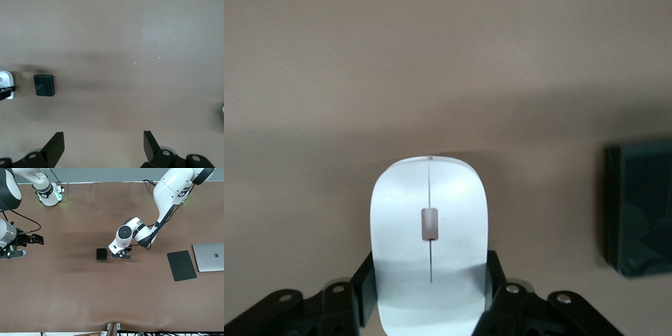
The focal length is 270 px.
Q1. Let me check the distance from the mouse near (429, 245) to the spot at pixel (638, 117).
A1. Somewhere around 13.7 cm.

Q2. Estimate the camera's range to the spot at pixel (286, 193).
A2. The spot at pixel (286, 193) sits about 15.8 cm away.

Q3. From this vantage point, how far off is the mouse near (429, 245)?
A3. Estimated at 12.6 cm.

